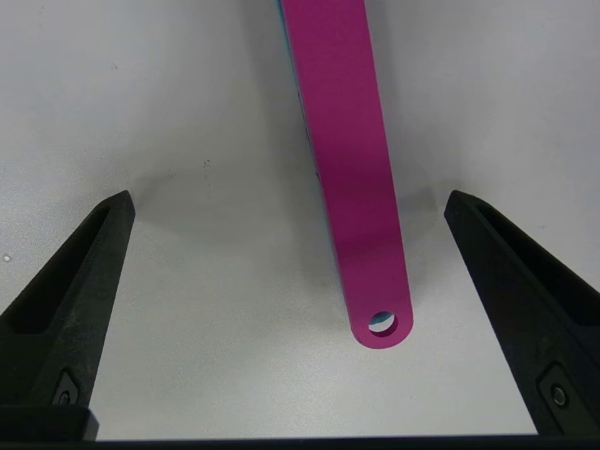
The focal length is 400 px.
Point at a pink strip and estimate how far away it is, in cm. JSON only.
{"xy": [325, 24], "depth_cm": 10.1}
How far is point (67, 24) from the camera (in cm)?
11.2
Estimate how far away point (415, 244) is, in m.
0.13
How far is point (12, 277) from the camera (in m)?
0.14
